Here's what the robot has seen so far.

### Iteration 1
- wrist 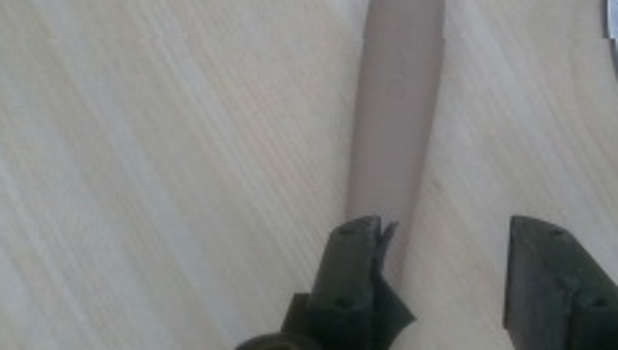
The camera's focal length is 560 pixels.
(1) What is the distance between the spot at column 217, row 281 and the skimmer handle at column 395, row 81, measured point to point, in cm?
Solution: About 8.2 cm, straight-line.

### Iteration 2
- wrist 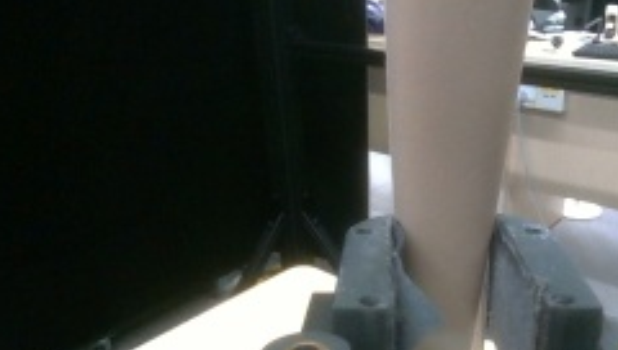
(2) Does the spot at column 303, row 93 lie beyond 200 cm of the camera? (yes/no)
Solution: No
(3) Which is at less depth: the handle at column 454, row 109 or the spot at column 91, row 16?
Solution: Going with the handle at column 454, row 109.
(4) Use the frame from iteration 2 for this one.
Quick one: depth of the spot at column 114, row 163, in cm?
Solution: 120.9 cm from the camera.
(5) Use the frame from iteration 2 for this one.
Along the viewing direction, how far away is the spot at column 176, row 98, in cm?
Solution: It's 126.2 cm away.
